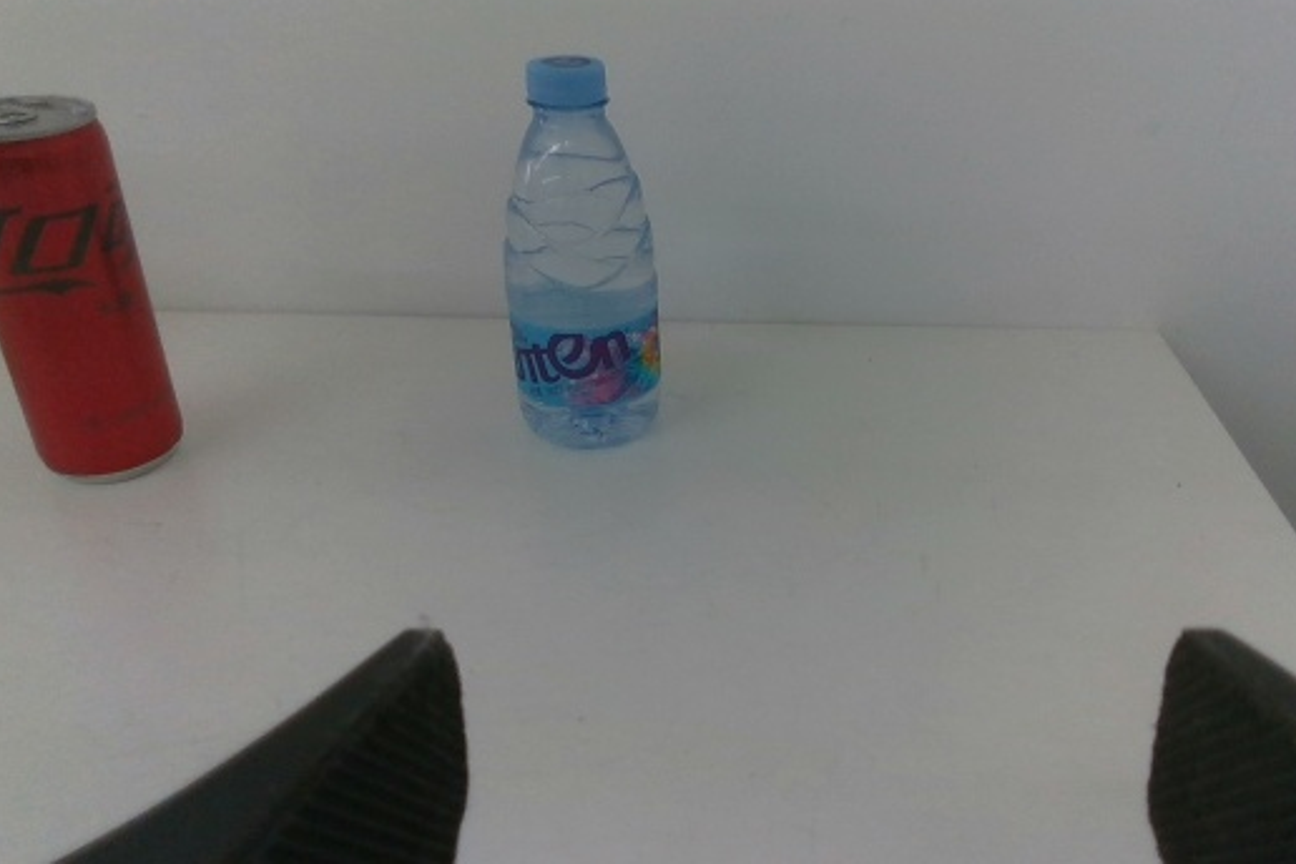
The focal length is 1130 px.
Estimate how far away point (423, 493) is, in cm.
48.8
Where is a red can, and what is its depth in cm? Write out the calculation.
Pixel: (56, 285)
Opposite edges: (9, 99), (109, 477)
Size in pixels = √((109 − 9)² + (477 − 99)²) = 391 px
True size ≈ 15.7 cm
Distance = focal length × true size / size in pixels = 1130 × 15.7 / 391 = 45.4 cm
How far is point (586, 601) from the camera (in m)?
0.420
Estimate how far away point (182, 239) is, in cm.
64.2
